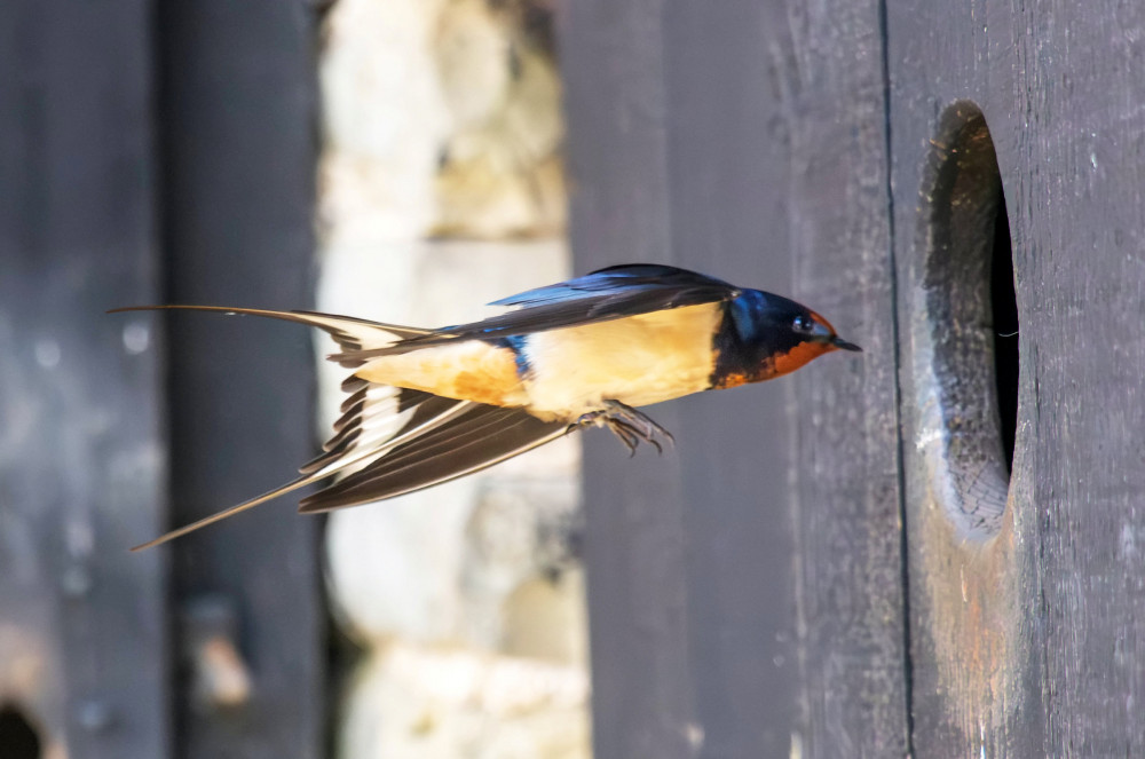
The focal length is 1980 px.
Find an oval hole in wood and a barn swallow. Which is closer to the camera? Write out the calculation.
Oval hole in wood: at (968, 325), depth ≈ 53.1 cm
Barn swallow: at (534, 378), depth ≈ 43.3 cm
Depths: 43.3 < 53.1
Answer: barn swallow
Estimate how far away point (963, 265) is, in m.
0.53
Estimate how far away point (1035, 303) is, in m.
0.45
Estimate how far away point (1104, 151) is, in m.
0.42
